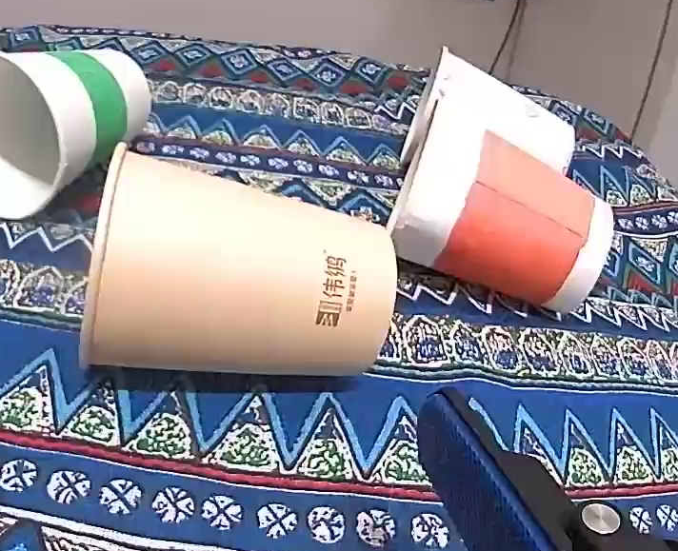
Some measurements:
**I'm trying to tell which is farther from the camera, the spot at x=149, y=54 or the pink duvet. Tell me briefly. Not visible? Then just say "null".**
null

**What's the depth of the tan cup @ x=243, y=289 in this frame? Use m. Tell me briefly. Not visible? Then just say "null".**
The depth of the tan cup @ x=243, y=289 is 0.156 meters.

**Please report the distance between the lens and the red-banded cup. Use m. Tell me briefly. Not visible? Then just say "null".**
The red-banded cup lies at roughly 0.227 meters from the camera.

